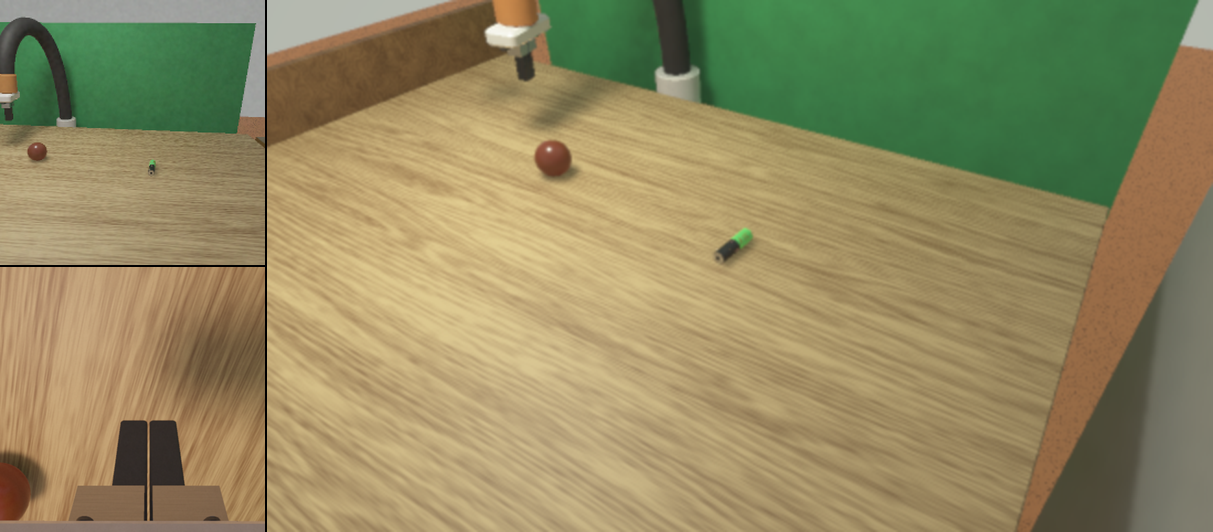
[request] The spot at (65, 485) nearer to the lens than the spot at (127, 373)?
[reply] No.
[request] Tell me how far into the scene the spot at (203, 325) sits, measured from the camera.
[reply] 22 cm.
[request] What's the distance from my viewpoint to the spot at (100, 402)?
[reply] 26 cm.
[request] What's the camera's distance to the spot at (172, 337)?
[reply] 23 cm.
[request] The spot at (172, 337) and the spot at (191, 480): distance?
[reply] 13 cm.
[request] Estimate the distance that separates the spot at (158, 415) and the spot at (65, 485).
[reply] 11 cm.
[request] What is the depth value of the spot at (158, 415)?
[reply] 26 cm.
